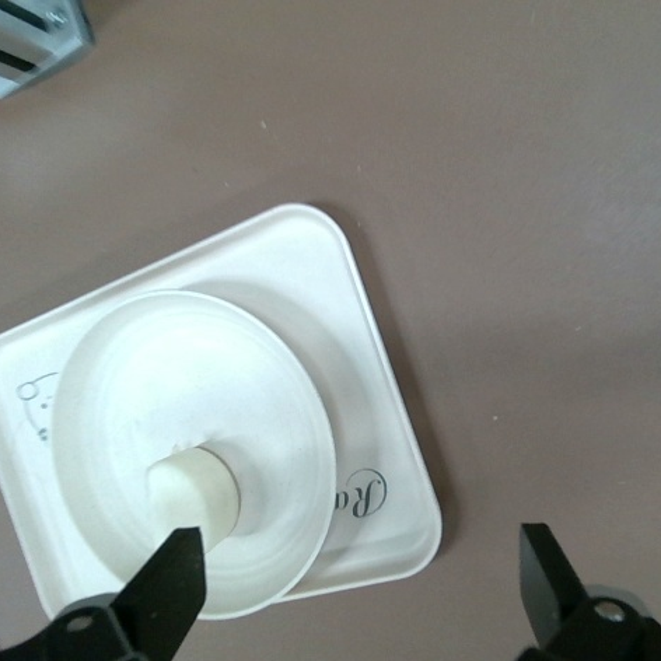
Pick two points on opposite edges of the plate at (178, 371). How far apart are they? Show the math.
True span ≈ 18.1 cm
Edge pixels: (56, 389), (332, 510)
Apparent span = sqrt((332 - 56)^2 + (510 - 389)^2) = 301 px
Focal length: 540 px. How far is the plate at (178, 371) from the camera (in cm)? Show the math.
Distance = focal length * true span / apparent span = 540 * 18.1 / 301 = 32.5 cm
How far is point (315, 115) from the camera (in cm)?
30.1
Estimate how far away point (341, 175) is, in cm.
30.0
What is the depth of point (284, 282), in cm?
31.1
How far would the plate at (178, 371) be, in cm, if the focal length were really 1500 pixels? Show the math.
Distance = focal length * true span / apparent span = 1500 * 18.1 / 301 = 90.2 cm
